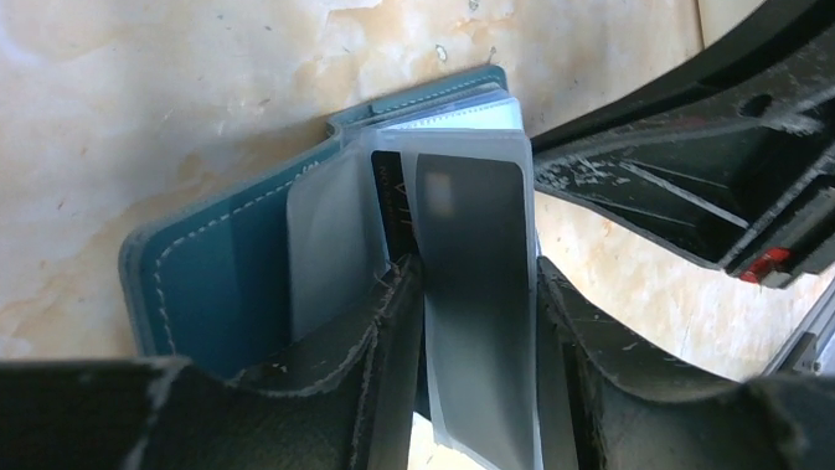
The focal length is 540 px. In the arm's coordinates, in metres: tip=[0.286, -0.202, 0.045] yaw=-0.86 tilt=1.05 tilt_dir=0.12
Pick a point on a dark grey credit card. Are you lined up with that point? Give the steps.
Dark grey credit card: at (473, 211)
Spot straight below the gripper: (474, 269)
Gap right in the picture ≈ -0.003 m
Gap up in the picture ≈ 0.017 m
Picture right, in the arm's axes = (cos(yaw), sin(yaw)) = (cos(-0.86), sin(-0.86)) = (0.652, -0.758)
Picture up, in the arm's axes = (-sin(yaw), cos(yaw)) = (0.758, 0.652)
Move = gap right · picture right + gap up · picture up = -0.003 · (0.652, -0.758) + 0.017 · (0.758, 0.652) = (0.011, 0.013) m
Goal = tip + move = (0.286, -0.202) + (0.011, 0.013) = (0.297, -0.189) m
Length of the move = √(0.011² + 0.013²) = 0.017 m
Lined up (within 0.02 m)? 0.017 < 0.02, so yes
